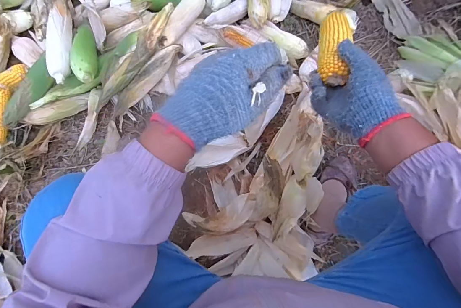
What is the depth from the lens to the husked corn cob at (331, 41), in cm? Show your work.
Opposite edges: (339, 10), (330, 85)
Actual size across the line of sight ≈ 12.7 cm
Size in the image = √((339 − 330)² + (85 − 10)²) = 76 px
Focal length ≈ 270 px
Depth = focal length × actual size / size in the image = 270 × 12.7 / 76 = 45.1 cm
